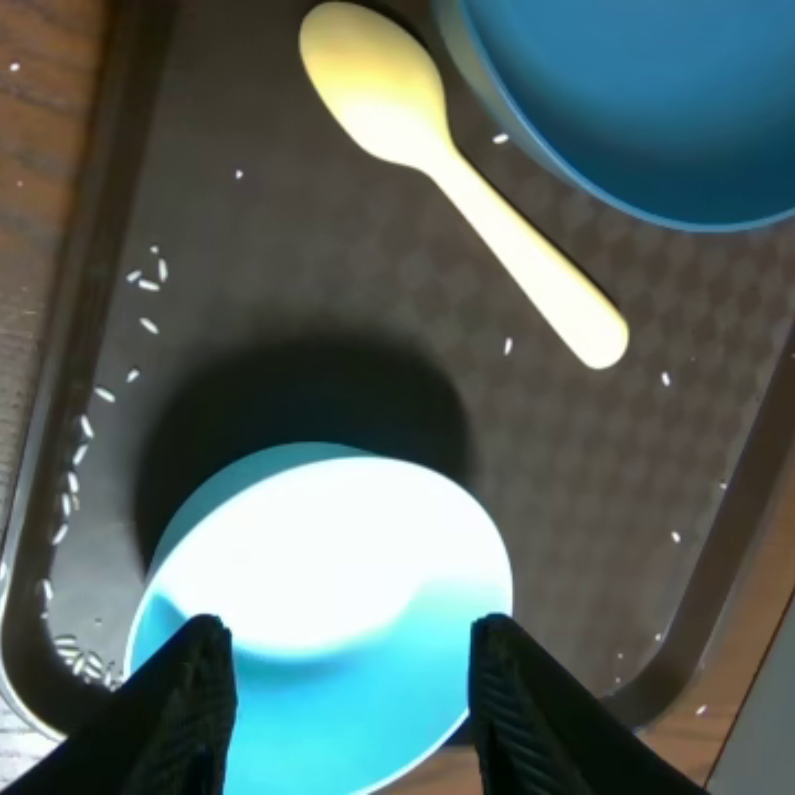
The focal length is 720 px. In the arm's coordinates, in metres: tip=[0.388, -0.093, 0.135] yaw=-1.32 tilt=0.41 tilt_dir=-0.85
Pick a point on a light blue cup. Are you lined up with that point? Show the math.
Light blue cup: pixel (350, 588)
Where the gripper would land: (174, 393)
Offset right in the picture: about 0.059 m
Offset up in the picture: about -0.079 m
Picture right, in the arm's axes = (cos(yaw), sin(yaw)) = (cos(-1.32), sin(-1.32)) = (0.248, -0.969)
Picture up, in the arm's axes = (-sin(yaw), cos(yaw)) = (0.969, 0.248)
Move = offset right * picture right + offset up * picture up = 0.059 * (0.248, -0.969) + (-0.079) * (0.969, 0.248) = (-0.062, -0.077) m
Target = tip + move = (0.388, -0.093) + (-0.062, -0.077) = (0.326, -0.170) m
Length of the move = sqrt((-0.062)^2 + (-0.077)^2) = 0.099 m
Lined up (within 0.02 m)? 0.099 >= 0.02, so no
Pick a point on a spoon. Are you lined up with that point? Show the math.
Spoon: pixel (369, 65)
Where the gripper would land: (174, 393)
Offset right in the picture: about 0.060 m
Offset up in the picture: about 0.096 m
Picture right, in the arm's axes = (cos(yaw), sin(yaw)) = (cos(-1.32), sin(-1.32)) = (0.248, -0.969)
Picture up, in the arm's axes = (-sin(yaw), cos(yaw)) = (0.969, 0.248)
Move = offset right * picture right + offset up * picture up = 0.060 * (0.248, -0.969) + 0.096 * (0.969, 0.248) = (0.108, -0.034) m
Target = tip + move = (0.388, -0.093) + (0.108, -0.034) = (0.496, -0.127) m
Length of the move = sqrt(0.108^2 + (-0.034)^2) = 0.113 m
Lined up (within 0.02 m)? 0.113 >= 0.02, so no
